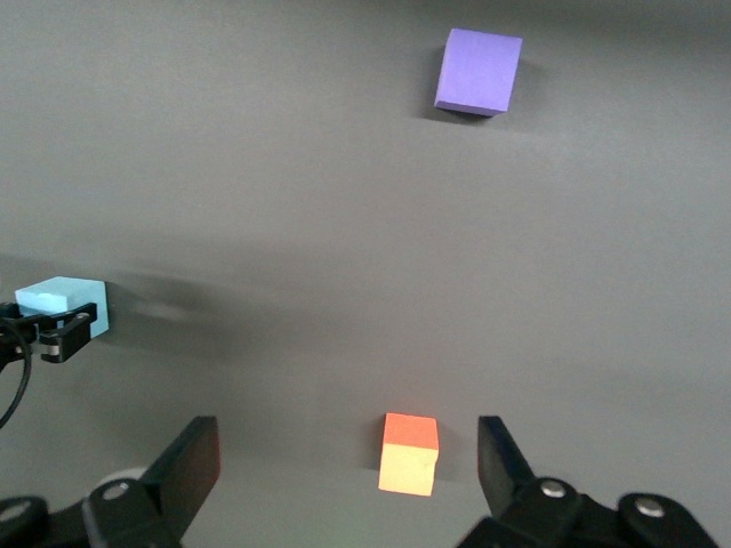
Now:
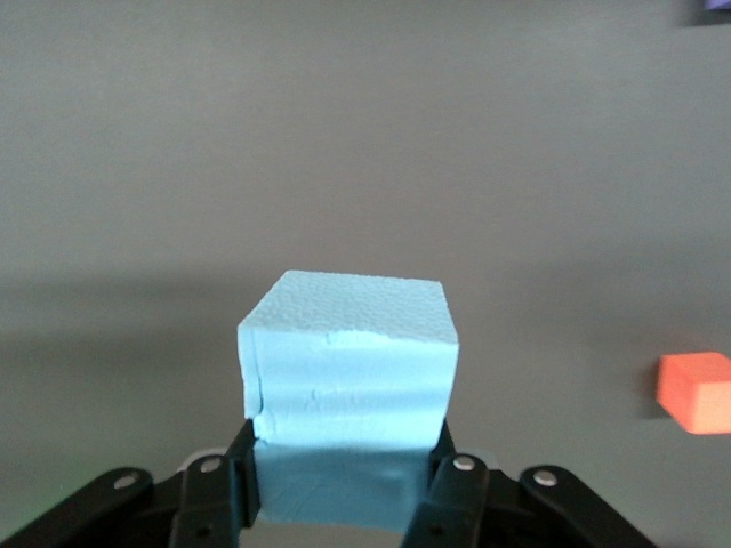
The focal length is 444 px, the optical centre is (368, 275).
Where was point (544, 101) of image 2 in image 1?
[290, 154]
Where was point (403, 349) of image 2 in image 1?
out of view
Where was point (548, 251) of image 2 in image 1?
[286, 292]
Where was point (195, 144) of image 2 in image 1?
out of view
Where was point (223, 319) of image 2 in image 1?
out of view
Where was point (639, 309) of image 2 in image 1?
[366, 364]
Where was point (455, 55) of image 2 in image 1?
[215, 96]
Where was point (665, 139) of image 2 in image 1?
[396, 213]
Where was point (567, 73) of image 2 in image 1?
[312, 134]
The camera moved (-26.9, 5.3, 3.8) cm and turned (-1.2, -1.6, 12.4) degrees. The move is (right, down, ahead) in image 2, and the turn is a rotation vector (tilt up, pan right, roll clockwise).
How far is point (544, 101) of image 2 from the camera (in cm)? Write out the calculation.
In image 1: (290, 154)
Lens distortion: small
Without the rotation = (290, 154) rotated by (1.2, 1.6, -12.4) degrees = (277, 163)
Shift in x = 277 - 544 = -267 px
Pixels from centre = 277 - 368 = -91 px
Depth = (focal length * move right - pixels from centre * move ahead) / shift = (444 * (-26.9) - (-91) * 3.8) / (-267) = (-11943.6 - (-345.8)) / (-267) = -11597.8 / (-267) = 43.4 cm
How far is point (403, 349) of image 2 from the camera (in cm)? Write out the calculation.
In image 1: out of view, so can't triangulate
Depth ≈ 11.5 cm
